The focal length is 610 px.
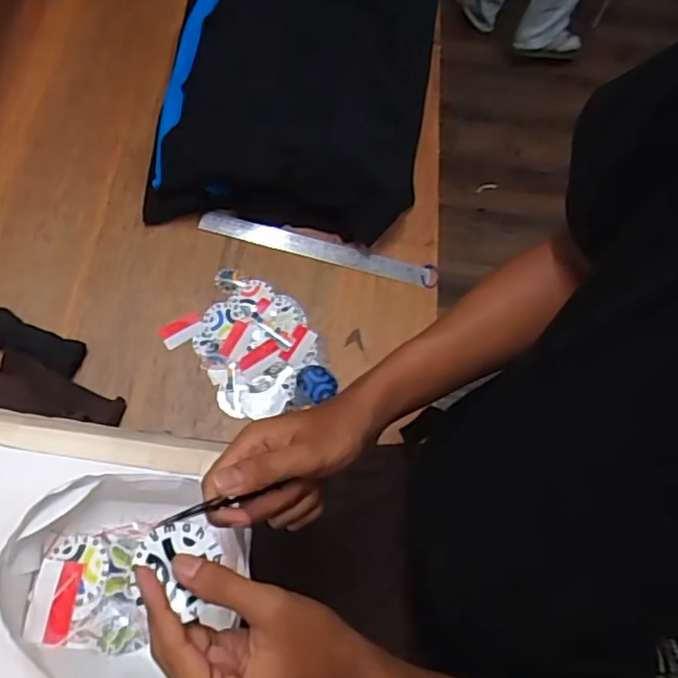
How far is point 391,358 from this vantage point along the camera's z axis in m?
0.479

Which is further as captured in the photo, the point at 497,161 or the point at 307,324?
the point at 497,161

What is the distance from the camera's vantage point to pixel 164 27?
0.959 metres

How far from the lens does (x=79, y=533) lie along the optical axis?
53.1 cm

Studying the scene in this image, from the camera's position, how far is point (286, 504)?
1.401 ft

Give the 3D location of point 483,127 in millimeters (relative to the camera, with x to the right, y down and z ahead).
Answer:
(457, -680, 1948)

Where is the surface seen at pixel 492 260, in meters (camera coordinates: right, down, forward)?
(0.448, -0.238, 1.832)

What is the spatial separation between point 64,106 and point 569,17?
5.911 feet

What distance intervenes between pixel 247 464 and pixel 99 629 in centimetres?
23.9

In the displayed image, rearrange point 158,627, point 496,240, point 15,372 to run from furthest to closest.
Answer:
1. point 496,240
2. point 15,372
3. point 158,627

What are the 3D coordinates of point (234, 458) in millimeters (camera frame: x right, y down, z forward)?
(-72, 81, 418)

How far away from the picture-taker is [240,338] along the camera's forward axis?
780mm

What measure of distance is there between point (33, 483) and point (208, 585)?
27.4 centimetres

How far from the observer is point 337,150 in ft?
2.808

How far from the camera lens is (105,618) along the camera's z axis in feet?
1.679

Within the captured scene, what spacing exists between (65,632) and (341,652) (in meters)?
0.276

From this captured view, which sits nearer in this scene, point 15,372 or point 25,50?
point 15,372

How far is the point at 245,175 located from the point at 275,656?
60.0 centimetres

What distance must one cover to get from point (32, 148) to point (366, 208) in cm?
48.9

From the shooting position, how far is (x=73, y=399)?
736mm

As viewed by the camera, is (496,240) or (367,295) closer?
(367,295)

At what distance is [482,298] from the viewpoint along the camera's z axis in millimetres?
501

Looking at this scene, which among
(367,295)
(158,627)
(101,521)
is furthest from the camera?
(367,295)
